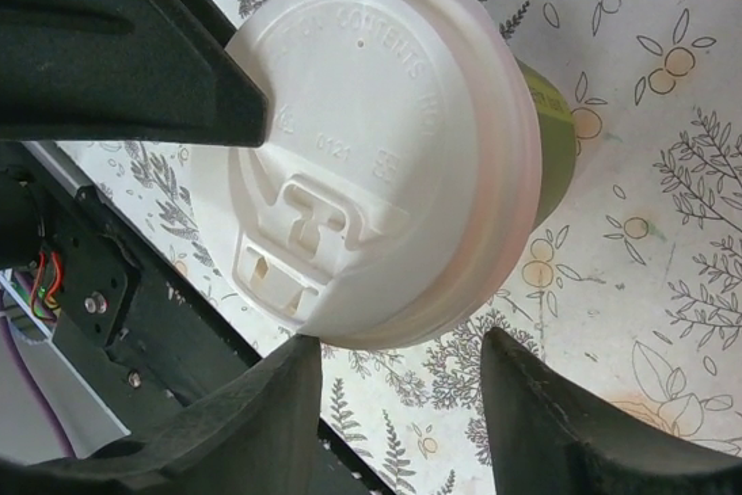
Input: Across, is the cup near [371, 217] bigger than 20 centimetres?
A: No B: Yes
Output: A
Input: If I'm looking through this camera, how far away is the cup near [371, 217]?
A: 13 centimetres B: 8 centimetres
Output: A
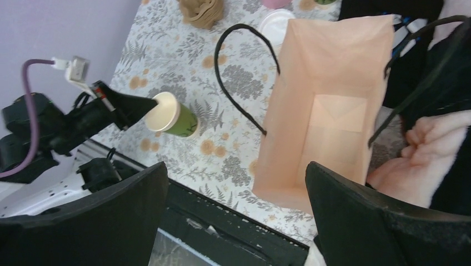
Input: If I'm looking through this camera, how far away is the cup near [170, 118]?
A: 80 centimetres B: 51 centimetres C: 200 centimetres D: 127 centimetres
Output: B
